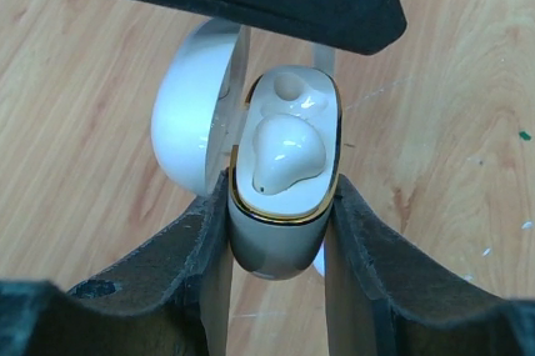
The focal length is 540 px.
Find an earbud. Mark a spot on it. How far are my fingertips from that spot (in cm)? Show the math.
Where the fingertips would meet: at (283, 182), depth ≈ 14.9 cm
Earbud: at (288, 141), depth ≈ 10.7 cm
Ahead = object depth - fingertip depth = 10.7 - 14.9 = -4.2 cm
Right of the fingertips ≈ 0.1 cm
Down from the fingertips ≈ -1.3 cm
Distance = √(ahead² + right² + down²) = √((-4.2)² + 0.1² + (-1.3)²) = 4.4 cm
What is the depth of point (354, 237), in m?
0.099
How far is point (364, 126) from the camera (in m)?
0.297
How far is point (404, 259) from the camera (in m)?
0.089
